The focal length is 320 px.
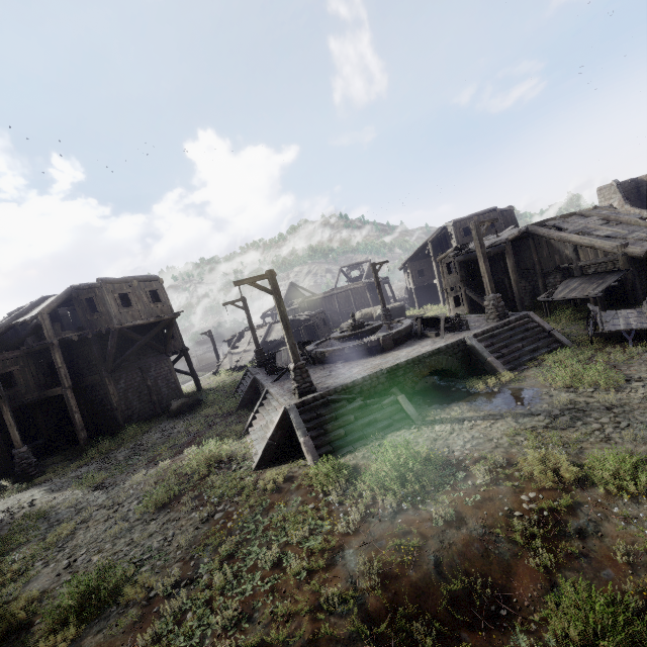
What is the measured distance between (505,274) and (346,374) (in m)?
17.7

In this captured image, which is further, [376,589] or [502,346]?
[502,346]

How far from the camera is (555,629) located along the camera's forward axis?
14.7ft

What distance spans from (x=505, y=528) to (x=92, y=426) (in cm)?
2445

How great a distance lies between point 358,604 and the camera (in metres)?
5.19

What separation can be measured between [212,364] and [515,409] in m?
54.3

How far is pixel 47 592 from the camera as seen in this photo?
7527 millimetres

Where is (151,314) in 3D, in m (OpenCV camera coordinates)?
(-11.83, -0.59, 22.20)

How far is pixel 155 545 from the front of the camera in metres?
8.10

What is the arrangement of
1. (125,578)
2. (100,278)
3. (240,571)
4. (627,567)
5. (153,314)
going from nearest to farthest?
(627,567) < (240,571) < (125,578) < (100,278) < (153,314)

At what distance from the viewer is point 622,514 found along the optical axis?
5672 mm

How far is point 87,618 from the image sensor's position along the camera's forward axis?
630 cm

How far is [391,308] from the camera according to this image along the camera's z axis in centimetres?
3484

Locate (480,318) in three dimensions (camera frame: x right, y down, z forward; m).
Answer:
(8.22, -0.24, 16.91)

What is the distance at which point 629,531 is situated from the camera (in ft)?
17.7

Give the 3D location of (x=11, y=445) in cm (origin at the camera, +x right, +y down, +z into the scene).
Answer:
(-1857, 725, 1927)

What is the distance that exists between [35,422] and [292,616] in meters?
26.4

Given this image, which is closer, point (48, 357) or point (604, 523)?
point (604, 523)

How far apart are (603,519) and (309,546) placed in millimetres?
5424

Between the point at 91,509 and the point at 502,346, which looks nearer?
the point at 91,509

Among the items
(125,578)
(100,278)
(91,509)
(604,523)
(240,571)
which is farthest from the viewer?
(100,278)

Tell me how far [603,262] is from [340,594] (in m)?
21.8

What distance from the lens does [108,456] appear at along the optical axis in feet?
55.0
